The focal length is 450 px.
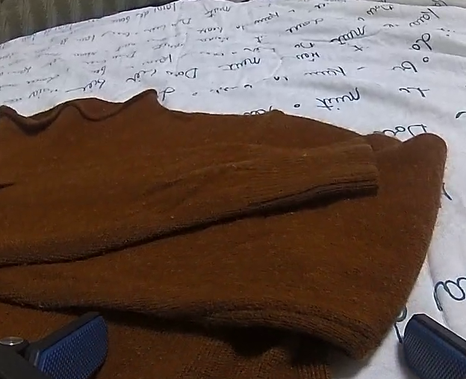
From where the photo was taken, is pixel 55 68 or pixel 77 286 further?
pixel 55 68

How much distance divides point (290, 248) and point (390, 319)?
0.148 feet

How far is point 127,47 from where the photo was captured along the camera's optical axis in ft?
1.933

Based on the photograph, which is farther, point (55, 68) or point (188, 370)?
point (55, 68)

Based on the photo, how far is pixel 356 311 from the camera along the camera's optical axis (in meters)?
0.131

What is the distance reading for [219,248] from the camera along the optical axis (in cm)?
17.1

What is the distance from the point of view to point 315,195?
0.188 m

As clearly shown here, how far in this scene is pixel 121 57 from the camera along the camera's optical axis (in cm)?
54.6

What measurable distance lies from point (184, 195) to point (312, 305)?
95 millimetres

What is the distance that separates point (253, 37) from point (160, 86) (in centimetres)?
18.0

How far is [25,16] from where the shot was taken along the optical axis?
118.1 centimetres

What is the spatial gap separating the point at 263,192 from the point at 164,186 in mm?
52

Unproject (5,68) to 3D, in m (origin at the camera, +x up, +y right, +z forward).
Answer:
(0.185, -0.346, 0.604)

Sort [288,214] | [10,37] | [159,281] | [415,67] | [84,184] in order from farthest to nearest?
[10,37] → [415,67] → [84,184] → [288,214] → [159,281]

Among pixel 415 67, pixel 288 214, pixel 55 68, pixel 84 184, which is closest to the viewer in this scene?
pixel 288 214

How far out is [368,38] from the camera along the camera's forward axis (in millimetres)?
454

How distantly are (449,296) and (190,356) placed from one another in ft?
0.310

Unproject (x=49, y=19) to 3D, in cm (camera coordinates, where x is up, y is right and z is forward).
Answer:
(52.3, -56.5, 122.3)

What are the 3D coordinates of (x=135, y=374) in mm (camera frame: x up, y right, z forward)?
(-58, -32, 133)

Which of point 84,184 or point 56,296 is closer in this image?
point 56,296

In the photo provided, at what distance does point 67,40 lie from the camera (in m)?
0.687

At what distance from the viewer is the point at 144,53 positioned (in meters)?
0.543

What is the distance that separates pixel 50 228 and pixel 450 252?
0.593 feet
